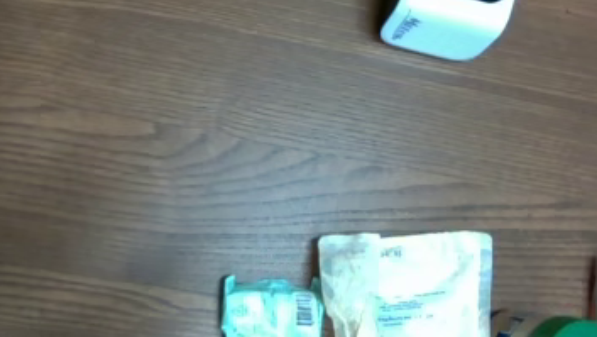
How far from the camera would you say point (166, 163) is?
Close to 0.421 metres.
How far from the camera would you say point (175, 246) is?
Close to 0.413 metres.
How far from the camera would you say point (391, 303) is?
Close to 0.424 metres.
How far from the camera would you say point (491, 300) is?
Close to 0.468 metres.
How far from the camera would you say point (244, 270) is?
Close to 0.423 metres.
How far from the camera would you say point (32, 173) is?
Close to 0.396 metres.
